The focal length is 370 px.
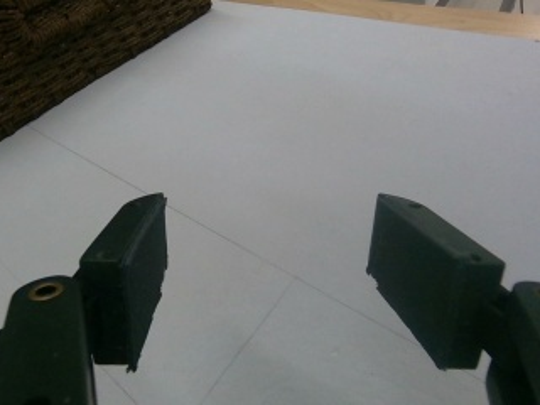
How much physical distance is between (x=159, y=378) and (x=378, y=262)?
12.0 centimetres

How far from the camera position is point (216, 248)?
8.28 inches

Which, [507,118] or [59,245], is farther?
[507,118]

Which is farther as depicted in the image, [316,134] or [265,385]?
[316,134]

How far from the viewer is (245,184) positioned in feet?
0.799

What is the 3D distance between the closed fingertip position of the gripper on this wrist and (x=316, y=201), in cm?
12.0

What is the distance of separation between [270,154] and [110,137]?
13.8 centimetres

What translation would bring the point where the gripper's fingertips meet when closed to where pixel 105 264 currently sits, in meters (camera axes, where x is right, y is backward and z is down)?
(-0.029, 0.046, 0.005)

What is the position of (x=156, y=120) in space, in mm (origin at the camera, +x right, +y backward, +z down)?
(-97, -303, -69)

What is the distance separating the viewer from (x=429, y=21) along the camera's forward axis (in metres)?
0.413

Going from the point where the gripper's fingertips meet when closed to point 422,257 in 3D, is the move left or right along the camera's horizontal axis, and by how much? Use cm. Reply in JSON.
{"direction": "right", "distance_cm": 3.5}

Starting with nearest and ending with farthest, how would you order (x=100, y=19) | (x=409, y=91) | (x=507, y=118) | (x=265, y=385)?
(x=265, y=385)
(x=507, y=118)
(x=409, y=91)
(x=100, y=19)

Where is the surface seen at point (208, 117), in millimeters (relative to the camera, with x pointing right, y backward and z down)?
(-51, -299, -70)

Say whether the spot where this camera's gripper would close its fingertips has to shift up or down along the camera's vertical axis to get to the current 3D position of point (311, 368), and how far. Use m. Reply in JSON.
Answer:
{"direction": "down", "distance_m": 0.067}

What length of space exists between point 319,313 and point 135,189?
150 mm

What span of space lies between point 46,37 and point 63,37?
0.066 ft

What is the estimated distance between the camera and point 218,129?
28.7 centimetres

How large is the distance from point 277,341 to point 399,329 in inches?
2.18

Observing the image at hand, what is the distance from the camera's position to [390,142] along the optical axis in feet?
0.847

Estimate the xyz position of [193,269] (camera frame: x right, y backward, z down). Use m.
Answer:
(-0.043, -0.202, 0.037)

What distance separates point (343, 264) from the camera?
197 mm

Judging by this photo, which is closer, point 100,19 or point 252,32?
point 100,19

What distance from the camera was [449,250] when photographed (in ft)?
0.248

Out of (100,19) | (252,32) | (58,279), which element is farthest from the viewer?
(252,32)

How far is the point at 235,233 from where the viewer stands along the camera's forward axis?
0.217 m

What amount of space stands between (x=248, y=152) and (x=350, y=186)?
0.076 meters

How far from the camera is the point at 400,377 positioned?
15.9 centimetres
